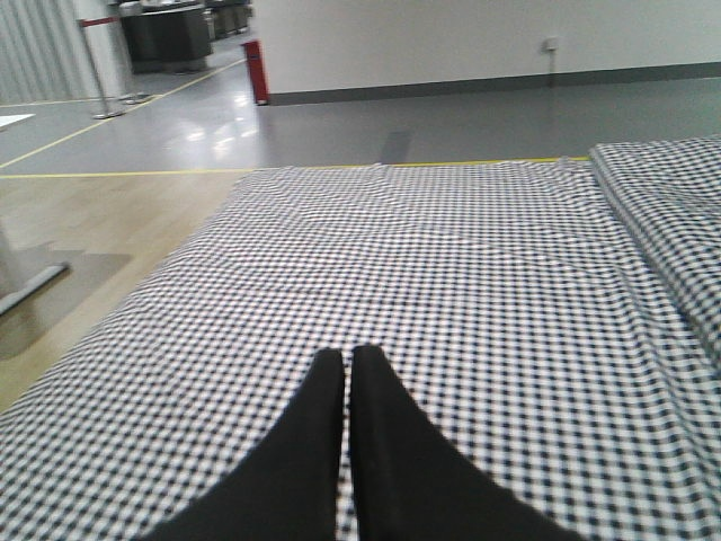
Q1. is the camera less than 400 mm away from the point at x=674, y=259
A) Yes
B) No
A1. B

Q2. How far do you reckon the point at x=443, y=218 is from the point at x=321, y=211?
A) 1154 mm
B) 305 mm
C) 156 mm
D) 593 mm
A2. B

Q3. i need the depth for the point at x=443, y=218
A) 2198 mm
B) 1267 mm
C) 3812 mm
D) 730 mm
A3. B

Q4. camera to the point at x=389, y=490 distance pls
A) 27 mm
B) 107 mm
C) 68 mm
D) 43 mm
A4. C

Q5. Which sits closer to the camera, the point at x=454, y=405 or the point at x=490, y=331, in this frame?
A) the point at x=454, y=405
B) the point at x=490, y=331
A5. A

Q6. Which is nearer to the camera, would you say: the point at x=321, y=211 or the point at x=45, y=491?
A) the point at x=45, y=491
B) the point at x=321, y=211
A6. A

